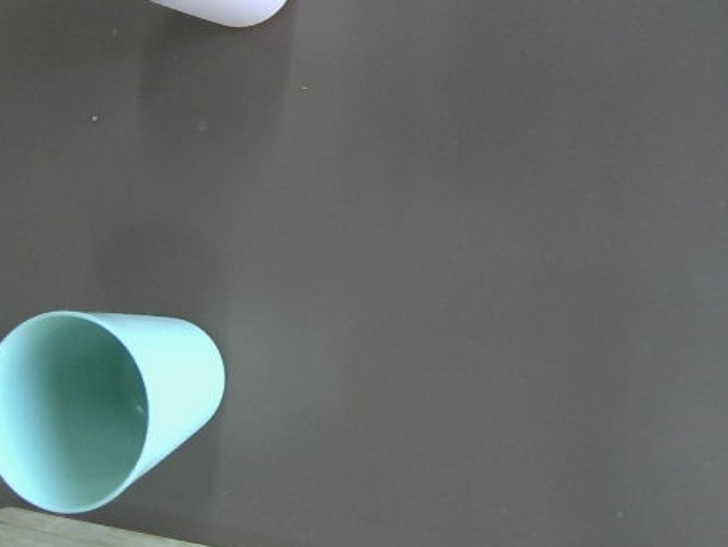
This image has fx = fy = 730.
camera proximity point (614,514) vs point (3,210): Point (614,514).
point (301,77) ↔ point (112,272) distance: 5.4 inches.
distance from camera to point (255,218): 14.1 inches.
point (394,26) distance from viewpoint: 13.2 inches.
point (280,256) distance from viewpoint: 14.0 inches.
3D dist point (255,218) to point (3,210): 5.5 inches.
